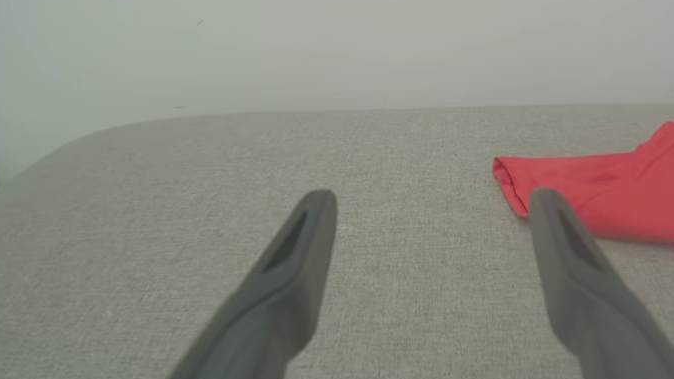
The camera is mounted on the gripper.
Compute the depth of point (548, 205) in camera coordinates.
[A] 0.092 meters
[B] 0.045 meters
A
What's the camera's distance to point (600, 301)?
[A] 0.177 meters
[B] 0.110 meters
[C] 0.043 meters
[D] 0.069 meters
D
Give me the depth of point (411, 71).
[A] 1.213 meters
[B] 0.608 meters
B
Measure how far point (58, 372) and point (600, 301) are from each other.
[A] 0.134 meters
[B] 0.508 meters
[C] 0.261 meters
C
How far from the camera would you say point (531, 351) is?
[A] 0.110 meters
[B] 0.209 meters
B
